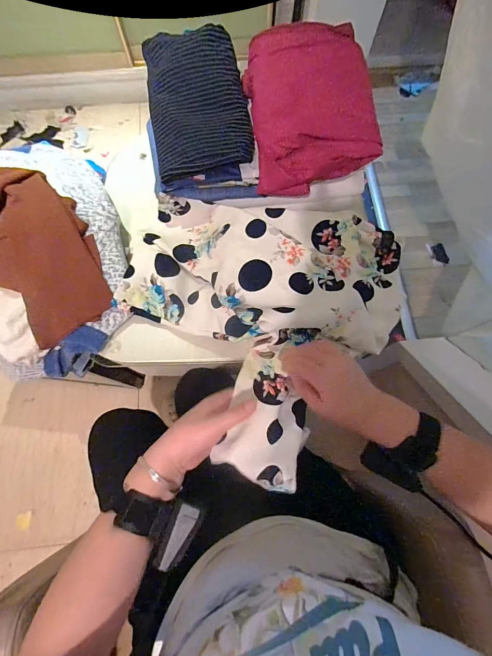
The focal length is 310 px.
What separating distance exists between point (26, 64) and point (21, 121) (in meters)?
0.240

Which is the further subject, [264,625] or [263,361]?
[263,361]

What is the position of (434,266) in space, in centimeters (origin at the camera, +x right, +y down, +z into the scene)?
(69.5, -22.8, 116.1)

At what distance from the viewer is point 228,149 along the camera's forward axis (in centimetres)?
52.2

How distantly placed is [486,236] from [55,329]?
892 millimetres

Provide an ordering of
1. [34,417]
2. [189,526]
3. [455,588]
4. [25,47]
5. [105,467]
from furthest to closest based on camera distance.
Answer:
1. [25,47]
2. [34,417]
3. [105,467]
4. [455,588]
5. [189,526]

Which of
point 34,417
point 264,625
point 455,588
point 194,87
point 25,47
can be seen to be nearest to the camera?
point 264,625

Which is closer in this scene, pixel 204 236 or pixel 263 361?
pixel 263 361

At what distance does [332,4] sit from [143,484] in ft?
5.064

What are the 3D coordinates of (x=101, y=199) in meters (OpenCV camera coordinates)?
(-0.264, -0.234, 0.573)

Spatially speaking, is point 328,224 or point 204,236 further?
point 204,236

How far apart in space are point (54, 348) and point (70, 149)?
121.0cm

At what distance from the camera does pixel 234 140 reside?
51.7 cm

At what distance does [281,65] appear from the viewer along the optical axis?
48.9cm

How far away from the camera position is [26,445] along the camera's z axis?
41.38 inches

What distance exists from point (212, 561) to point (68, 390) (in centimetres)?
87.5

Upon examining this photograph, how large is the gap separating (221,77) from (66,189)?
356 mm

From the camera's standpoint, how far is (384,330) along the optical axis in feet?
1.550

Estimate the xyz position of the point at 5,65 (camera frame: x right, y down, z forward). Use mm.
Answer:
(-1017, -1112, 1331)

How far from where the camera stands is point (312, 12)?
1125mm

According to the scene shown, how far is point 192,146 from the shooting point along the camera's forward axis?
520 mm

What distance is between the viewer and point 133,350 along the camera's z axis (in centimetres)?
58.0

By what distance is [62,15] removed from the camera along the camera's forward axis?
1301 mm
